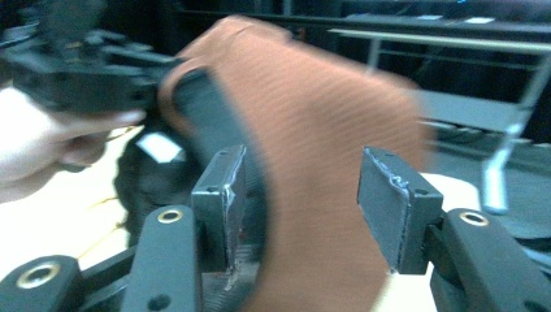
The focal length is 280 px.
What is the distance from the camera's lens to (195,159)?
19.4 cm

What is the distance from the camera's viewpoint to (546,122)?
1.748m

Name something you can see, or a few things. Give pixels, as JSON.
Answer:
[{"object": "blurred hat", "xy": [312, 98]}]

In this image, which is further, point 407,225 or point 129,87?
point 129,87

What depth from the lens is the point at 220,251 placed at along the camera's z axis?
0.075 meters

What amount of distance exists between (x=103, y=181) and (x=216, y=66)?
446 millimetres

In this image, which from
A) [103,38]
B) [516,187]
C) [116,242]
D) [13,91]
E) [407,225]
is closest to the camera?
[407,225]

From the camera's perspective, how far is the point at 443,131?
6.512ft

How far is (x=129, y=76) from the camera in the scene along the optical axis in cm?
17.6

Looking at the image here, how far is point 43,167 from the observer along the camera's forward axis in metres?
0.185

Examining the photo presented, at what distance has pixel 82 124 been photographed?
178mm

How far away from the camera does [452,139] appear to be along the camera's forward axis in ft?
6.198

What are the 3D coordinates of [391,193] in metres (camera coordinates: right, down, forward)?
(0.033, 0.010, 0.079)

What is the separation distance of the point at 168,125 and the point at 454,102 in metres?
1.759

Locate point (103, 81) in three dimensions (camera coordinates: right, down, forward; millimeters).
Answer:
(-103, -45, 168)

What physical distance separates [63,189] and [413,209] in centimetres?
60.3

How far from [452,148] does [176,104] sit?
2.000 metres

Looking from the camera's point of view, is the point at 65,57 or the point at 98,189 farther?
the point at 98,189
